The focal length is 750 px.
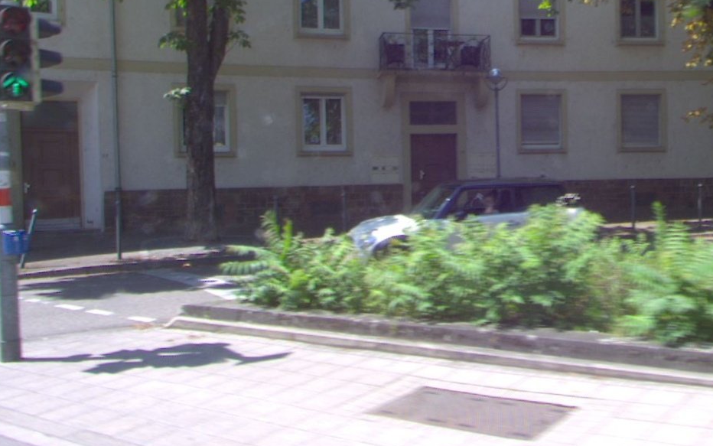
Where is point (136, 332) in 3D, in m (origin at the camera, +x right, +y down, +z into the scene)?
(-2.21, 1.07, 8.34)

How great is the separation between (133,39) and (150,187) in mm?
3494

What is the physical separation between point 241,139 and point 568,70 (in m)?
9.32

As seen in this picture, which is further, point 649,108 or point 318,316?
point 649,108

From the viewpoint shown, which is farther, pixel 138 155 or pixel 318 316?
pixel 138 155

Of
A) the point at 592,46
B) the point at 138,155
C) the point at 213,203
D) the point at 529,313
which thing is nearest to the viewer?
the point at 529,313

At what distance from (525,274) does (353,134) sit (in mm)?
15001

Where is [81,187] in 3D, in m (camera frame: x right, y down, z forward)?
(-6.58, -0.87, 19.89)

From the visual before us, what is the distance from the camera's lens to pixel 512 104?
21.1 metres

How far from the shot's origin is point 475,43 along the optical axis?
794 inches

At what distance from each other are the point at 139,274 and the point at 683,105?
51.3 ft

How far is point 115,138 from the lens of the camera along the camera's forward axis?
766 inches

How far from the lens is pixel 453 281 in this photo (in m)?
6.75

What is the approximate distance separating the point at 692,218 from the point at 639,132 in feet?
10.4

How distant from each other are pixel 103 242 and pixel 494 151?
10.3 metres

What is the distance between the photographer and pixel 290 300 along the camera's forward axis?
7.81m

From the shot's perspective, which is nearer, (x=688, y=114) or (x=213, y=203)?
(x=213, y=203)

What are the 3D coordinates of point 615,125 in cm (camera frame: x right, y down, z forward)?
(756, -273, 2105)

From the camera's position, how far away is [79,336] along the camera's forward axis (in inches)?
324

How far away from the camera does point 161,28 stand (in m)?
19.6

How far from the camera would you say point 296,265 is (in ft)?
26.7

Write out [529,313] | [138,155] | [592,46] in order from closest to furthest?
1. [529,313]
2. [138,155]
3. [592,46]

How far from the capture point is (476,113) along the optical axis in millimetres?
21081
